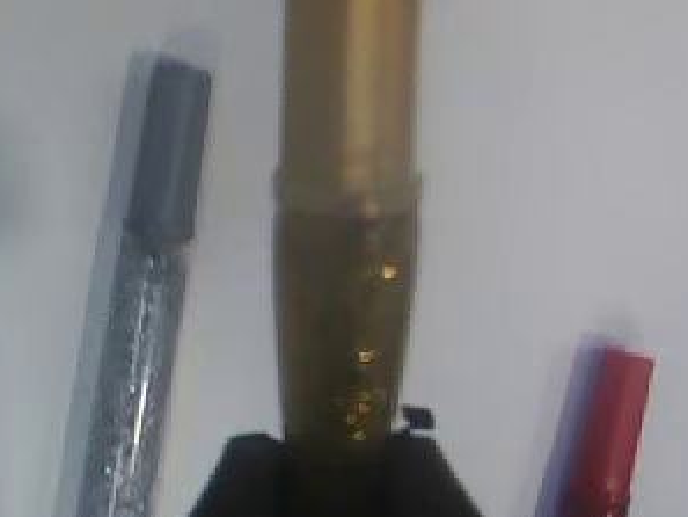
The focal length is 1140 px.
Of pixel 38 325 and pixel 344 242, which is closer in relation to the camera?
pixel 344 242

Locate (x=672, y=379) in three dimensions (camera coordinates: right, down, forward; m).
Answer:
(0.075, 0.028, 0.266)

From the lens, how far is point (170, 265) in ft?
0.716

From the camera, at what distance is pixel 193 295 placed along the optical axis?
225mm

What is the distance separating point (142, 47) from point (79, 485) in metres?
0.084

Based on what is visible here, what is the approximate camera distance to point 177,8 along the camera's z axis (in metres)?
0.218

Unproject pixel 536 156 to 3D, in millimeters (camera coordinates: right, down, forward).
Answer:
(42, -22, 248)

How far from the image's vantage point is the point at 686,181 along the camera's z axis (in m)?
0.262

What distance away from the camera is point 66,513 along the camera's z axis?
8.62 inches

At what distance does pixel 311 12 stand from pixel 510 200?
154mm

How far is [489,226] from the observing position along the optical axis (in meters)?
0.246

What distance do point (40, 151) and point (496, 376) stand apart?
0.108 m

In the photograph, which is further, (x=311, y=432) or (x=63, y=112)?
(x=63, y=112)

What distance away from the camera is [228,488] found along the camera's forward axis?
10.5cm

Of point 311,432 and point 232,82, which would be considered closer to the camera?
point 311,432

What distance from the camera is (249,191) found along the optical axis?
22.7cm

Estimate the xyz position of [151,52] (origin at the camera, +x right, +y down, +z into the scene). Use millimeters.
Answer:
(-37, -40, 217)

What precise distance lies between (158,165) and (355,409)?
0.115m

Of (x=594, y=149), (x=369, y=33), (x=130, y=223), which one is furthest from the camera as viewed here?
(x=594, y=149)

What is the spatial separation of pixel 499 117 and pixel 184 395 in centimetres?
8.8

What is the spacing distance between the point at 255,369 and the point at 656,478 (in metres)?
0.101

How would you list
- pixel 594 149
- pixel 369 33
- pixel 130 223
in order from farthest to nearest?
pixel 594 149, pixel 130 223, pixel 369 33

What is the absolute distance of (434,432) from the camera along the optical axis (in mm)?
247
